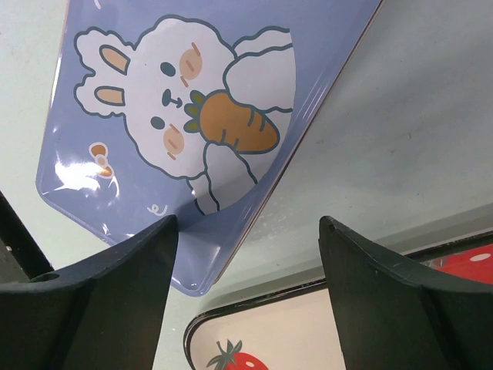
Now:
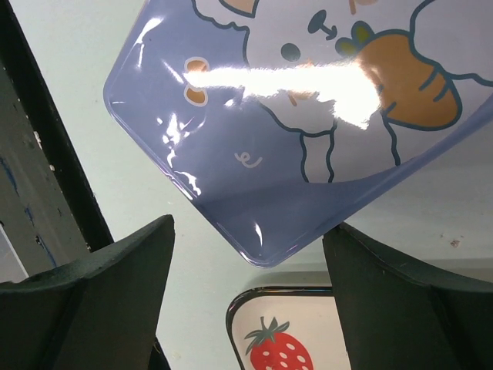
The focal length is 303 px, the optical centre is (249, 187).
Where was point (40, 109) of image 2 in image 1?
out of view
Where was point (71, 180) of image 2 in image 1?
[29, 256]
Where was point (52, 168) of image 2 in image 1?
[9, 248]
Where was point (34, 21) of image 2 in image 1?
out of view
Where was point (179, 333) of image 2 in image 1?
out of view
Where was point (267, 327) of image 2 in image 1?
[225, 350]
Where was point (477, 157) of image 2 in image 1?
[329, 161]
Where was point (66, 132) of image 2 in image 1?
[16, 213]
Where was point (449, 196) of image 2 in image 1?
[322, 197]
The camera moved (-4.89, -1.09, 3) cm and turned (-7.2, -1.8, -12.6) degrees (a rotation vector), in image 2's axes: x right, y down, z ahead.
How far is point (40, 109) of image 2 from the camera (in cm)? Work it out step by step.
Match in image 1: out of view, so can't triangulate
Depth by eye: about 23.9 cm
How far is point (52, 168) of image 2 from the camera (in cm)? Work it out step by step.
Match in image 1: (9, 248)
Lens distortion: small
With the camera's turn undone = (9, 248) rotated by (7.2, 1.8, 12.6) degrees = (22, 158)
Parallax in x = 22 - 52 = -30 px
Pixels from centre = 22 - 249 = -227 px
Depth = (focal length * move right - pixels from centre * move ahead) / parallax = (303 * (-4.89) - (-227) * 3) / (-30) = (-1481.67 - (-681)) / (-30) = -800.67 / (-30) = 26.7 cm
